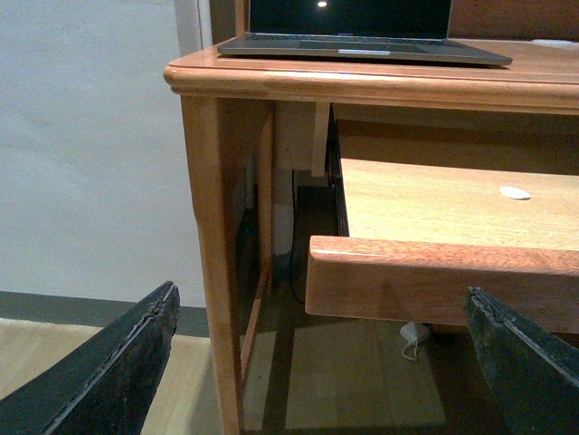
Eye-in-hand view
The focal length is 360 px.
range the shelf seen at column 425, row 194 to the worktop seen at column 363, row 82: 0.112 meters
the shelf seen at column 425, row 194 camera range: 0.300 meters
the worktop seen at column 363, row 82 depth estimate: 0.316 meters
distance between the point at column 523, row 201 and the point at column 181, row 42: 0.561 meters
the point at column 283, row 411 z distance from camera: 0.803 meters
